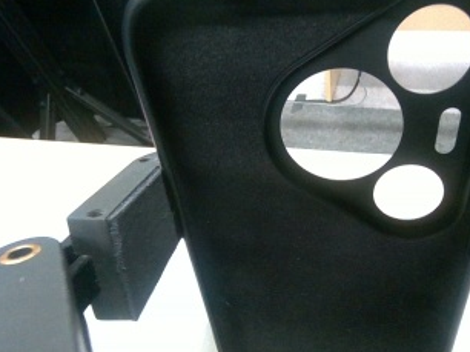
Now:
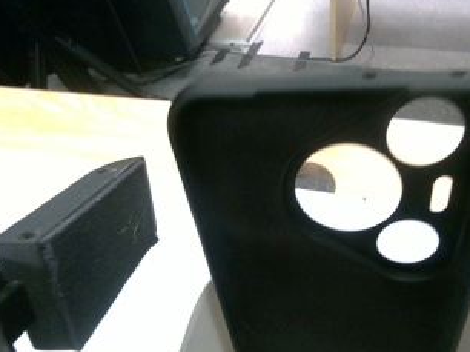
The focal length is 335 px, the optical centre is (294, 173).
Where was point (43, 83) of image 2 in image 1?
[52, 130]
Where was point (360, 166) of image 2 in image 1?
hidden
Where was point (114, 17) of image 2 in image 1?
[121, 68]
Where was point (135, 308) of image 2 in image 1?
[143, 342]
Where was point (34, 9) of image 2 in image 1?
[48, 64]
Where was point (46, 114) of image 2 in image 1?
[61, 163]
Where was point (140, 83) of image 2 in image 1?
[144, 128]
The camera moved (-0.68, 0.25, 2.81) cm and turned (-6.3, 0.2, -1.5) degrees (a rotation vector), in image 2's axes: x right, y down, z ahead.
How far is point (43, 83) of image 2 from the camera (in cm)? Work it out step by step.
Same point in image 1: (52, 130)
Lens distortion: small
Without the rotation = (52, 130) rotated by (6.3, -0.2, 1.5) degrees = (47, 85)
Disparity in x = 47 - 43 = 4 px, too small to triangulate
Estimated depth ≈ 123.6 cm
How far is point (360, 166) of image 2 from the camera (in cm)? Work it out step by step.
Same point in image 1: hidden, so can't triangulate
Estimated depth ≈ 28.2 cm
